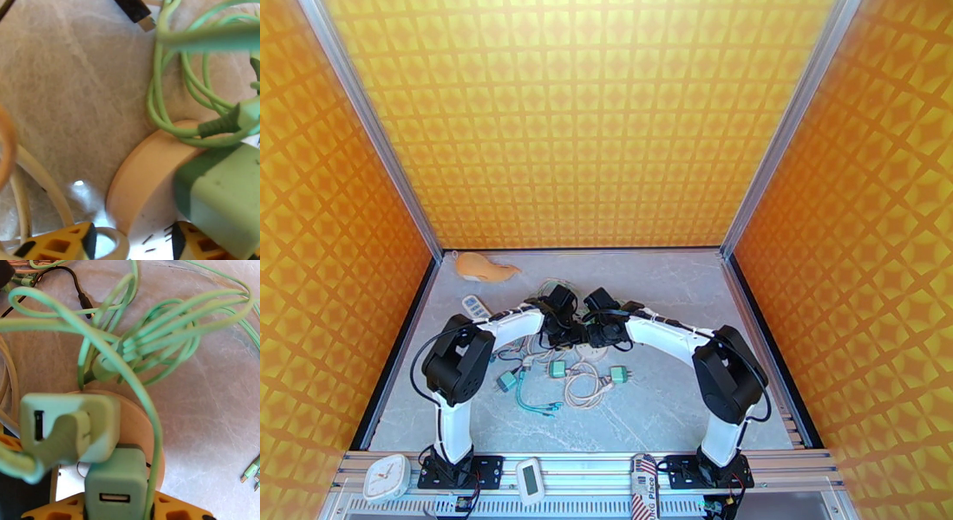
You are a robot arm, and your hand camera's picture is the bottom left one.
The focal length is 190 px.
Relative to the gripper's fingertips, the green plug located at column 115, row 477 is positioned 0.00 metres left, 0.03 metres up and 0.01 metres back.
